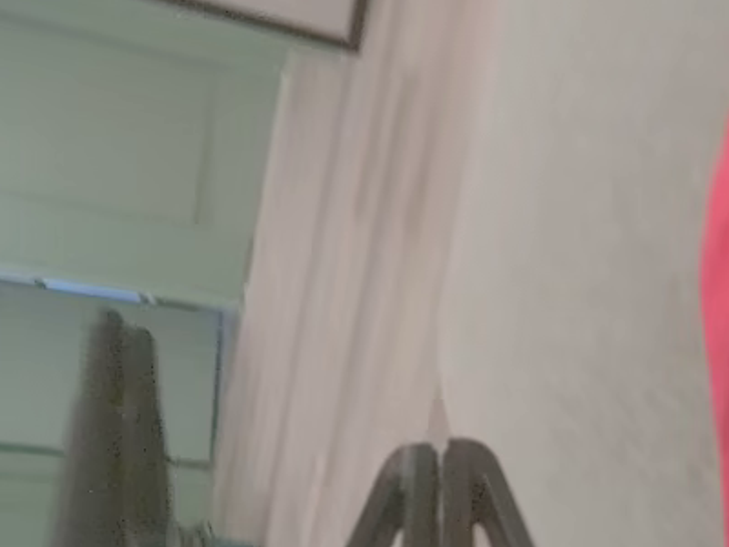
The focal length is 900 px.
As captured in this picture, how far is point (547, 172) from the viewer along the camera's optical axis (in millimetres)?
366

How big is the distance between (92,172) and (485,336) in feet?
10.088

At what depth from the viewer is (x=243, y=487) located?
307.0 cm

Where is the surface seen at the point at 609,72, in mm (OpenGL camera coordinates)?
(86, 70, -322)

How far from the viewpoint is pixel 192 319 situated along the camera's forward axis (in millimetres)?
3515

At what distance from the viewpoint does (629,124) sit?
30.2 cm

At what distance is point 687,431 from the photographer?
25.2 cm

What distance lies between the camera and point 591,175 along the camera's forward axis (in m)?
0.325

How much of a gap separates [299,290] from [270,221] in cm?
62.6

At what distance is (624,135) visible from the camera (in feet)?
1.005

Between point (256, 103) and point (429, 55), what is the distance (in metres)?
1.604

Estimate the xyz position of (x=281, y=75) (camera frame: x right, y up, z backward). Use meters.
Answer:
(-0.285, 0.684, -3.311)

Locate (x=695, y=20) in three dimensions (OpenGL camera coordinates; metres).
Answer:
(0.099, 0.075, -0.273)

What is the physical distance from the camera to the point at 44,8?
316.9 centimetres

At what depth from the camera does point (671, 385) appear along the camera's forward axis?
0.858 feet

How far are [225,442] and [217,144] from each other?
113.8cm
